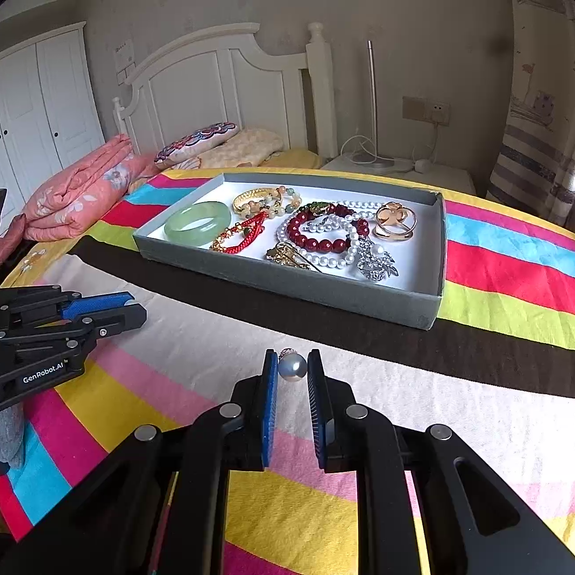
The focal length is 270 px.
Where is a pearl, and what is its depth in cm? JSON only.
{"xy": [291, 366], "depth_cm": 12.0}
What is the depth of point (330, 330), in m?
0.175
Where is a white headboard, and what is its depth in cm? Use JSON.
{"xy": [212, 74], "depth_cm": 91.1}
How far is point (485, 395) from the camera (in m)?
0.122
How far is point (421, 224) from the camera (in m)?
0.249
